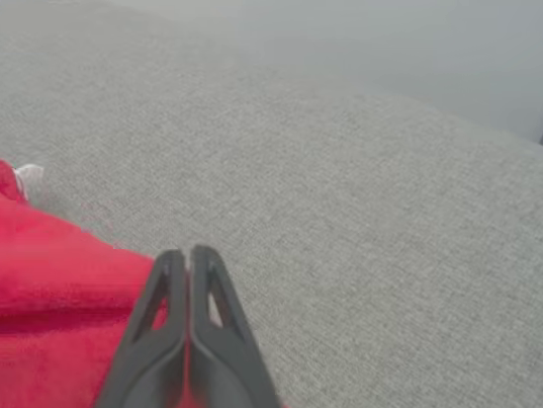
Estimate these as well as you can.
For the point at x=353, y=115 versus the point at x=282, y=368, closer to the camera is the point at x=282, y=368.
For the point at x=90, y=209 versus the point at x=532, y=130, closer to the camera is the point at x=90, y=209.
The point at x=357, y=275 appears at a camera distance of 8.5 in.
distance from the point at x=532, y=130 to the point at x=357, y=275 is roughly 18.9 in
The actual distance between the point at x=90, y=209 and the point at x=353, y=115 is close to 6.6 in.
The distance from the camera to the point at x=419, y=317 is 8.0 in.
